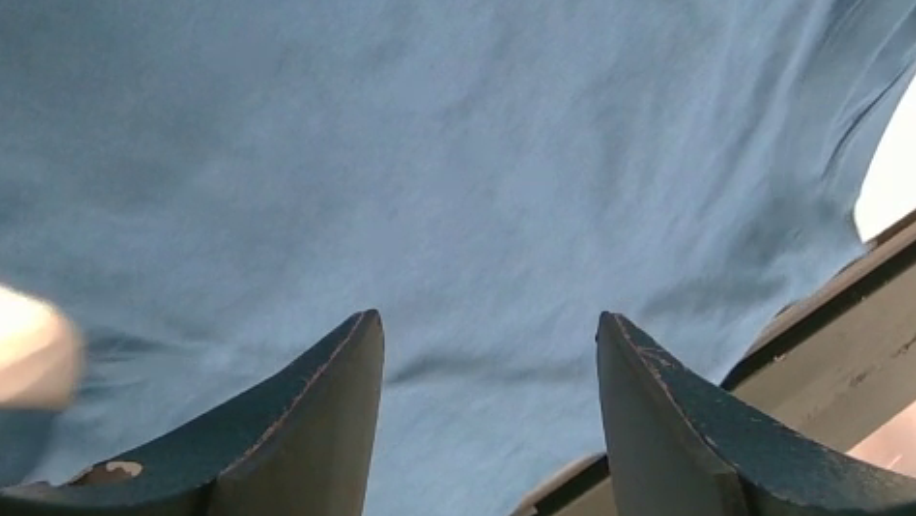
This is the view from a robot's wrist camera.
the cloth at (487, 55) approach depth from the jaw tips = 9.2 centimetres.
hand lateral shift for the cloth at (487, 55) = Left 0.1 centimetres.
